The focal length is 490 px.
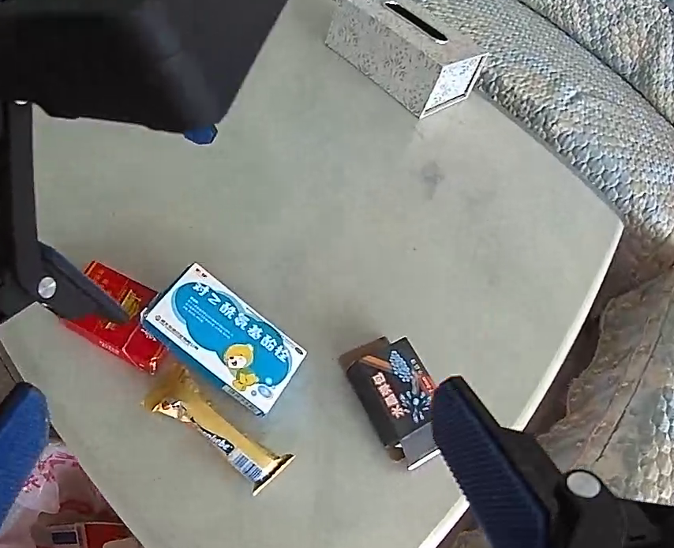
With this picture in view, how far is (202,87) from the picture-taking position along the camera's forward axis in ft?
0.244

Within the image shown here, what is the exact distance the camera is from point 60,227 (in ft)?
1.261

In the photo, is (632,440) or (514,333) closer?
(514,333)

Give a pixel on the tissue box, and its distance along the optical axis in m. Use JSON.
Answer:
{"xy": [410, 49], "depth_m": 0.553}

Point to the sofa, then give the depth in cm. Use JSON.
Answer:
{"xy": [638, 100], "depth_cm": 106.1}

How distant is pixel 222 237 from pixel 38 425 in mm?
342

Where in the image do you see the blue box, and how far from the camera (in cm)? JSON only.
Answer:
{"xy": [228, 338], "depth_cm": 34.0}

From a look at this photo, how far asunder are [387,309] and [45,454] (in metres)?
0.423

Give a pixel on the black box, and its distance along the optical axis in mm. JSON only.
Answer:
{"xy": [392, 385], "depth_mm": 365}

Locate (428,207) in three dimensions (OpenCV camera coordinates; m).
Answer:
(0.101, -0.071, 0.518)

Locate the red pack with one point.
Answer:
(116, 332)

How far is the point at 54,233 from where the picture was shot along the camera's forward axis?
0.379m

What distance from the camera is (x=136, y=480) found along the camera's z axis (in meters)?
0.301

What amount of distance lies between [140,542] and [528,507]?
0.298 m

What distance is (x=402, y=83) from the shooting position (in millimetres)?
590

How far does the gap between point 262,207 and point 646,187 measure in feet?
2.601

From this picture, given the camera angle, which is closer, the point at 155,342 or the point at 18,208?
the point at 18,208

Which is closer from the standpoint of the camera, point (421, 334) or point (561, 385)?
point (421, 334)

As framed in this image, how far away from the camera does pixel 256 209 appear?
1.486 feet

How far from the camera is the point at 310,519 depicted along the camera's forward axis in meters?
0.322

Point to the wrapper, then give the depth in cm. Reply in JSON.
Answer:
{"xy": [219, 432], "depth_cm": 31.0}

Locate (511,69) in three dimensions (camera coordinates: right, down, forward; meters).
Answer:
(0.377, -0.409, 0.897)

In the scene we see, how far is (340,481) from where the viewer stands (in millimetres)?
343
